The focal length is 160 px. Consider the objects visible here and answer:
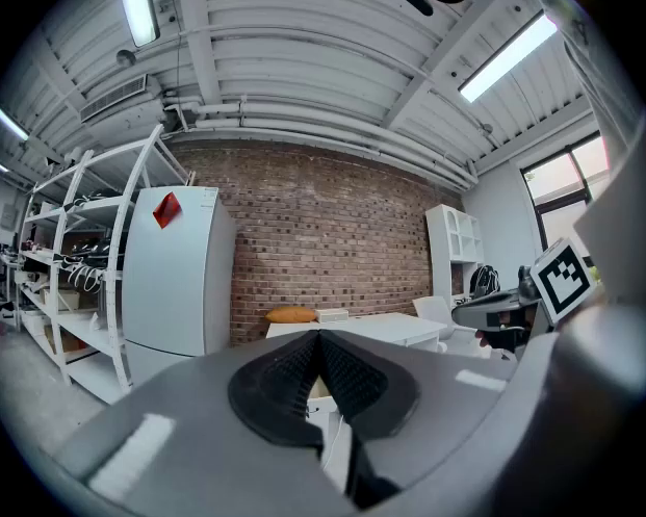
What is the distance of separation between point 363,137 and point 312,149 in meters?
0.588

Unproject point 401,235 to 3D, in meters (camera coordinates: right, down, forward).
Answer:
(0.922, -0.269, 1.737)

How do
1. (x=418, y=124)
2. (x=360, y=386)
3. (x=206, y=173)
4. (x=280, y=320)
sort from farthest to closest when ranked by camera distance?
(x=418, y=124), (x=206, y=173), (x=280, y=320), (x=360, y=386)

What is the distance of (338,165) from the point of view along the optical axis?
1644 mm

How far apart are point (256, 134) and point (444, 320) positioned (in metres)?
2.814

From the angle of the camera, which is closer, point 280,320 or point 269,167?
point 280,320

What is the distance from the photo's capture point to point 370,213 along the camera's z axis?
1.656 meters

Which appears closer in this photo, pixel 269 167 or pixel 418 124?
pixel 269 167

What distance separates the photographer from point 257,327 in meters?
1.199

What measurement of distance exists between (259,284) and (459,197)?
12.061ft

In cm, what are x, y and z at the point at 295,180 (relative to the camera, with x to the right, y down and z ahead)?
(-27.2, -78.7, 147.0)

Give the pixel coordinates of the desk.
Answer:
[347, 329]

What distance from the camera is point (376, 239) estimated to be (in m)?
1.624

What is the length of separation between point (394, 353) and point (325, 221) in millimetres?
1477

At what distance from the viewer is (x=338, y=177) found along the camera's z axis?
161.3 cm

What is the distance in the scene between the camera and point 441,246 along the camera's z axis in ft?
5.334

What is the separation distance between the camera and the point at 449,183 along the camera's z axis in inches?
82.24

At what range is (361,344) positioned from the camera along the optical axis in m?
0.086
